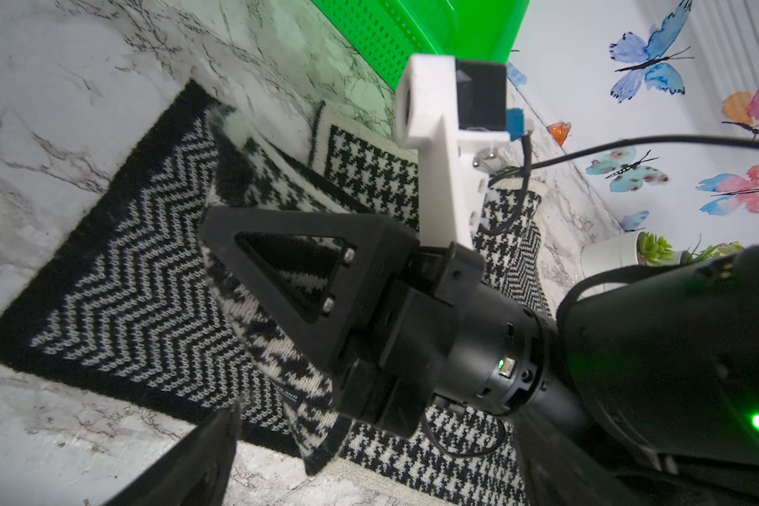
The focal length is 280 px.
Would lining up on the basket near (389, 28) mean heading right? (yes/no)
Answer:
yes
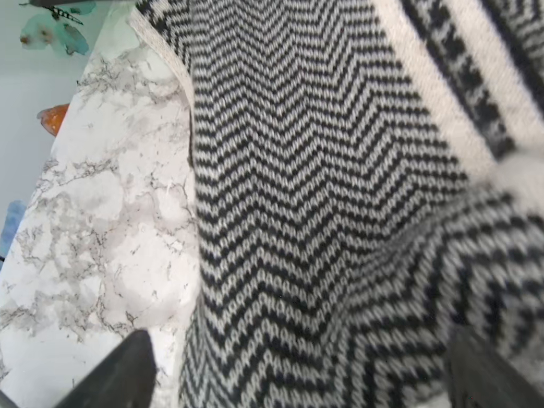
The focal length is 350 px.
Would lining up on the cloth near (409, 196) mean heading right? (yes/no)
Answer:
yes
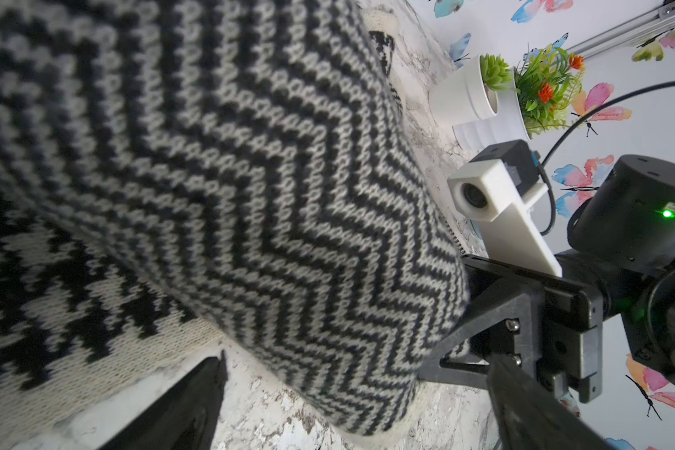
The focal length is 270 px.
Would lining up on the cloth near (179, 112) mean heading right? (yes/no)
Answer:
no
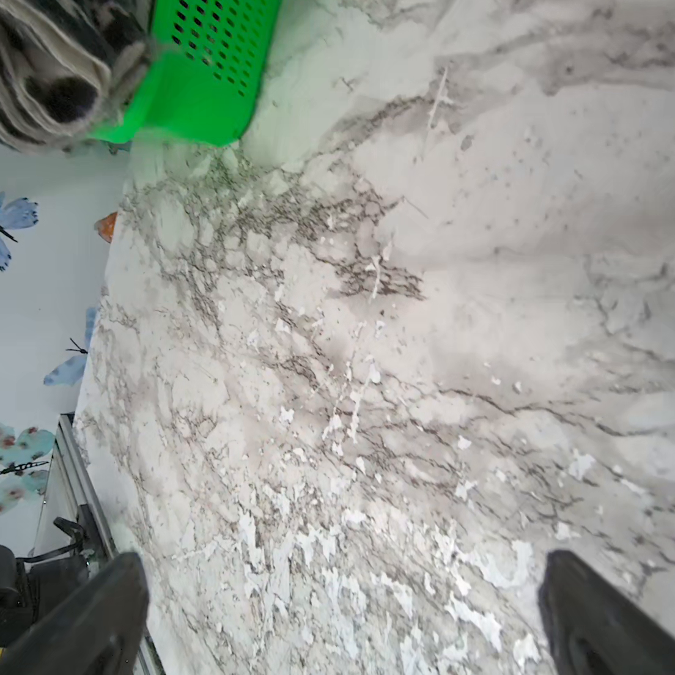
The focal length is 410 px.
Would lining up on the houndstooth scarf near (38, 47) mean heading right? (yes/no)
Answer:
no
